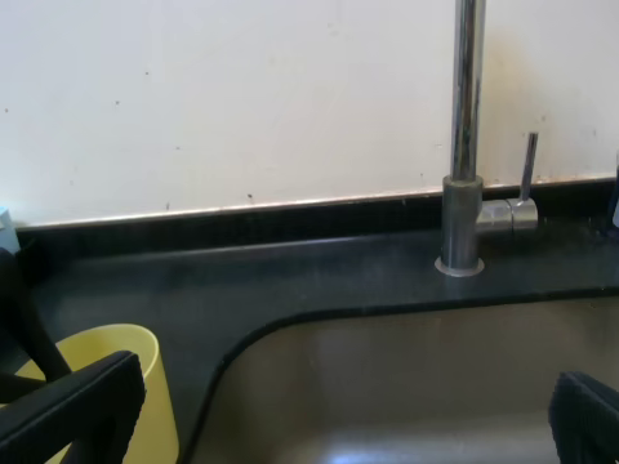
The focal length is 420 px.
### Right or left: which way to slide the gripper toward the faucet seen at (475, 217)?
right

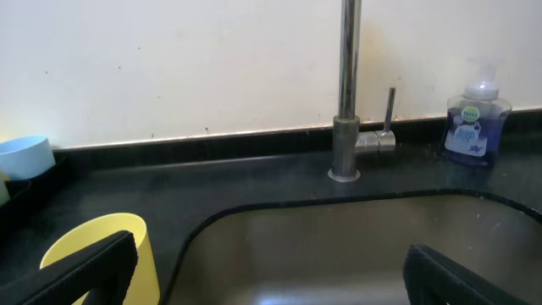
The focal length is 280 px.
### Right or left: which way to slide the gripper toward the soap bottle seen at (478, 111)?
right

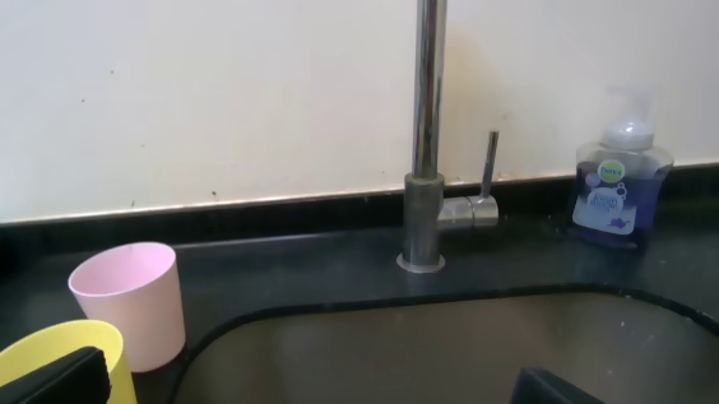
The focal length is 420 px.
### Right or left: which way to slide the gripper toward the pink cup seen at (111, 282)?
left

